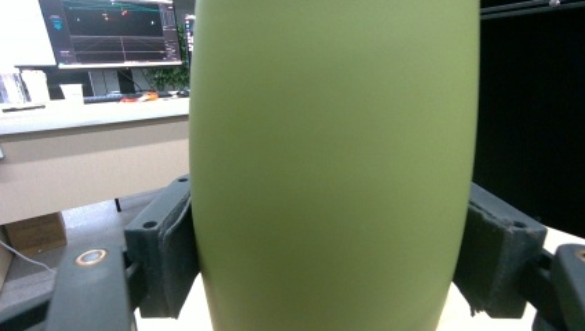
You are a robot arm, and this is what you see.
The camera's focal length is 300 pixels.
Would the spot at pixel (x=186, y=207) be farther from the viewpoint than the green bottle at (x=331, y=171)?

Yes.

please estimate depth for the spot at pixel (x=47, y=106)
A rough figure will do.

126 cm.

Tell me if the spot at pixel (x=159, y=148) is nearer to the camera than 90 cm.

No.

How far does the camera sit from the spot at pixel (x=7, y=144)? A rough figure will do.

109 cm.

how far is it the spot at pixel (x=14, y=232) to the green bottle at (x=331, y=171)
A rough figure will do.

197 cm.

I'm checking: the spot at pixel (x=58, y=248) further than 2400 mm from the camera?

No.

